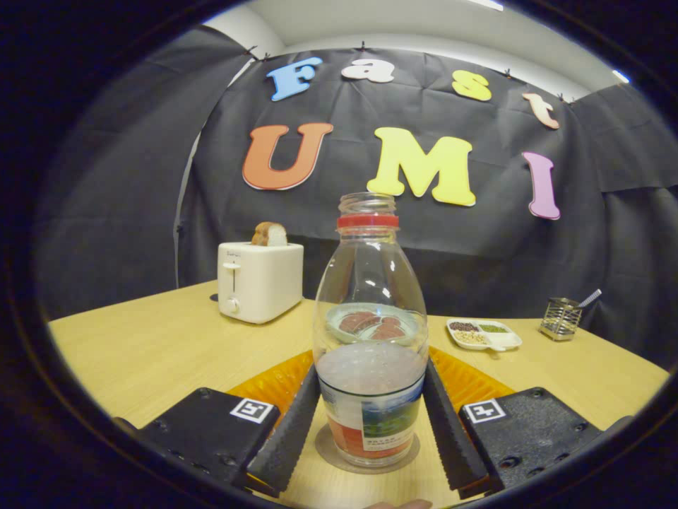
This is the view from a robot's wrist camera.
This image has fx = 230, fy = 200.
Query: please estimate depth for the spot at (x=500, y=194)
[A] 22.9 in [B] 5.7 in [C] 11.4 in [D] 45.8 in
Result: A
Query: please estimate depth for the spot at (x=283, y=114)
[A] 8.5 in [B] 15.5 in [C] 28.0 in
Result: C
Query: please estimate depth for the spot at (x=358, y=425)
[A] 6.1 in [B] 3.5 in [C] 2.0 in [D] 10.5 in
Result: B
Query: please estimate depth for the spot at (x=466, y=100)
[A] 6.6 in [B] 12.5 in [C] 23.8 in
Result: C
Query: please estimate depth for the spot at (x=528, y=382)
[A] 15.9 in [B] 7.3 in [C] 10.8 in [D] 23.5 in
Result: B
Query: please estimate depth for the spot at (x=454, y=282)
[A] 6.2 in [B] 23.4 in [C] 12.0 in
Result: B
